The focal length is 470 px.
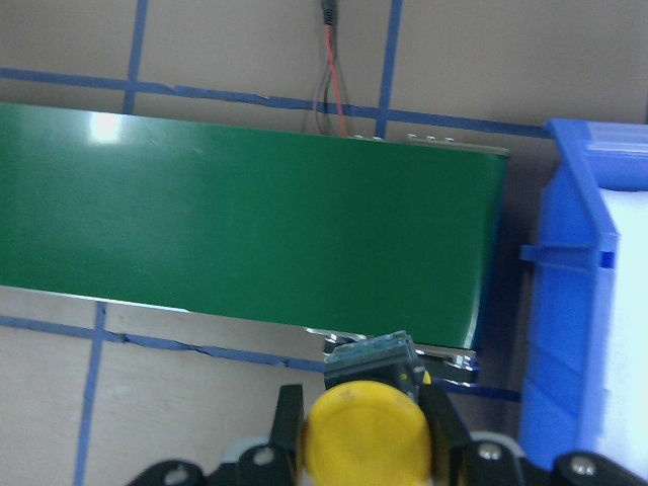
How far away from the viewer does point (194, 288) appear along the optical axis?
0.370m

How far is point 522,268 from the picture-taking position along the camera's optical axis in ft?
1.386

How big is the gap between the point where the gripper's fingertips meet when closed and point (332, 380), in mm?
21

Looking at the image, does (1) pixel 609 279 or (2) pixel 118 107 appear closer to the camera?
(1) pixel 609 279

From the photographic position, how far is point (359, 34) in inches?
16.86

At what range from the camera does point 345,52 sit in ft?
1.408

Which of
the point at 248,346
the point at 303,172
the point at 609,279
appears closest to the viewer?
the point at 609,279

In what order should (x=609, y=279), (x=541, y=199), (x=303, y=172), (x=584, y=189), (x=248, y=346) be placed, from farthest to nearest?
(x=248, y=346) > (x=541, y=199) > (x=303, y=172) > (x=584, y=189) > (x=609, y=279)

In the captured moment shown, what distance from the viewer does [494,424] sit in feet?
1.399

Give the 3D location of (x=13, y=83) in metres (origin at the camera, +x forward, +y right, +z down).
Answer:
(0.448, -0.299, -0.153)

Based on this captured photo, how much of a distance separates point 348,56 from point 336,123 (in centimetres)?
6.2

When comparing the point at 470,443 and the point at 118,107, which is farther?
the point at 118,107

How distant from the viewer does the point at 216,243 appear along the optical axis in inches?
14.58

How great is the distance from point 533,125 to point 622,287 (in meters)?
0.156

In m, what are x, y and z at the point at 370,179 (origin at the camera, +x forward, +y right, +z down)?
(0.361, 0.034, -0.049)

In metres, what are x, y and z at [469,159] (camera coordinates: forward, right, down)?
(0.355, 0.108, -0.063)

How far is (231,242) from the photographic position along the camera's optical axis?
0.370 meters

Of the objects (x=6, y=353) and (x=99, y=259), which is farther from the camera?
(x=6, y=353)

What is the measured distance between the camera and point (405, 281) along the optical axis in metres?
0.360

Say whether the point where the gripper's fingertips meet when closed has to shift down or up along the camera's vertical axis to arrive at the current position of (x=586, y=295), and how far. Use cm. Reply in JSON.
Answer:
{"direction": "up", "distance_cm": 2.5}

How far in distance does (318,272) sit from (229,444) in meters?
0.202

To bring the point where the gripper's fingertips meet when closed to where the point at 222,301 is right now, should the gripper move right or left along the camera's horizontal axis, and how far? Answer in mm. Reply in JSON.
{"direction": "left", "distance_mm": 93}

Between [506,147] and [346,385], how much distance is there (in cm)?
33.9

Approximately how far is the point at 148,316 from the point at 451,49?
0.373m

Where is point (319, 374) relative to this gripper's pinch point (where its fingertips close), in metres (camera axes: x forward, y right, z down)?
(0.276, -0.018, 0.064)

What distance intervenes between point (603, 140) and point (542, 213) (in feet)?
0.257

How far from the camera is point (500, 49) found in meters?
0.421
